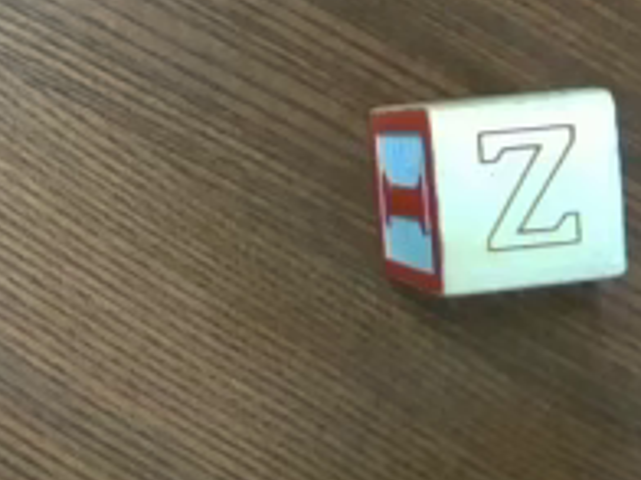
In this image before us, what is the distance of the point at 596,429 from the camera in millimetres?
213

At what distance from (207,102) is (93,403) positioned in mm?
57

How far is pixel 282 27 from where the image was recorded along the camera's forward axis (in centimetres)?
19.0

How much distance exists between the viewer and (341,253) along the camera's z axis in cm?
19.7

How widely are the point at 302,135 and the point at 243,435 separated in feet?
0.182

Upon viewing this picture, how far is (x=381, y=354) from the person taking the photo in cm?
20.1

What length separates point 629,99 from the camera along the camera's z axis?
209 millimetres

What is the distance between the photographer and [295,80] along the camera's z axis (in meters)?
0.192

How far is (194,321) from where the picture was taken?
191 mm

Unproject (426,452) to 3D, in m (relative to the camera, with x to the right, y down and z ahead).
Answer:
(0.018, 0.039, 0.205)

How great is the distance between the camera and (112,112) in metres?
0.184

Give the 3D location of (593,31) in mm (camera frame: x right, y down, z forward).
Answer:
(49, -39, 206)

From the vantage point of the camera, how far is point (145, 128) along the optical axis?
0.609 ft

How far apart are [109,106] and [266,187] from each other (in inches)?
1.25

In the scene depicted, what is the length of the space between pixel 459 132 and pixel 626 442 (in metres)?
0.080

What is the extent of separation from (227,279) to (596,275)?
61 mm

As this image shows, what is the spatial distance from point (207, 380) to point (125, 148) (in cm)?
4.4

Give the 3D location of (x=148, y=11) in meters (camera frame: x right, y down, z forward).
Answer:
(-0.031, -0.040, 0.184)
